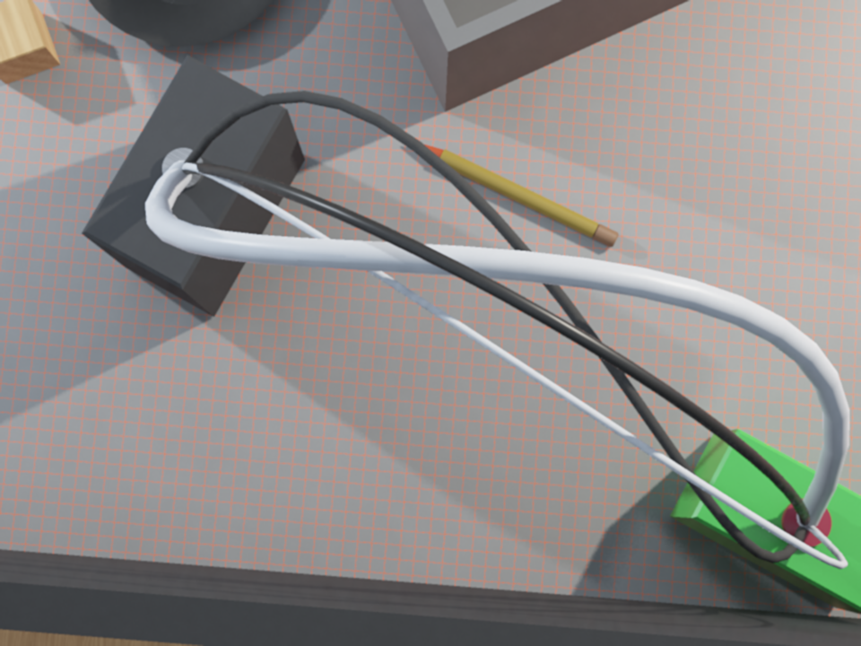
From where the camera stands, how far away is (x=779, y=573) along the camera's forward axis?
0.825 metres

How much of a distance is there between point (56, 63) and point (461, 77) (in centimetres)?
25.7

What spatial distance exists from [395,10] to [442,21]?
132 mm

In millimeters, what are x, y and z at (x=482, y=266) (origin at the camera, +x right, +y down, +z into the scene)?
(22, -24, 600)

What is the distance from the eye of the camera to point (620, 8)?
2.752 feet

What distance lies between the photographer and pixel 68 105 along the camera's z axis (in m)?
0.885

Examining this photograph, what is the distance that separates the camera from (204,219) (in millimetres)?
756

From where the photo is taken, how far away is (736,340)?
86.8cm

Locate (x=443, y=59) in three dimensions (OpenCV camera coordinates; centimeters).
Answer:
(0.7, -14.7, 79.4)

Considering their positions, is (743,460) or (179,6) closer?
(743,460)

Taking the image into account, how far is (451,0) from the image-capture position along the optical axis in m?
0.891

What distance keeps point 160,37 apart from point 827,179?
1.381 feet

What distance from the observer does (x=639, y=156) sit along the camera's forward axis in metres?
0.882

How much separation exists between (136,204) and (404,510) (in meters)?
0.246

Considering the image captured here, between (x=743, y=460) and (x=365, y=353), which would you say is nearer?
(x=743, y=460)

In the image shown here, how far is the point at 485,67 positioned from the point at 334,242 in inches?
10.00

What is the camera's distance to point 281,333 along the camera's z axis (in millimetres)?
867

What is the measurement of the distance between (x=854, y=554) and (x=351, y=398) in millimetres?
304

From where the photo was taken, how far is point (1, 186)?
2.881ft

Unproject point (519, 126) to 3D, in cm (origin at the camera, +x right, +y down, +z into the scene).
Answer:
(5.6, -12.2, 88.4)
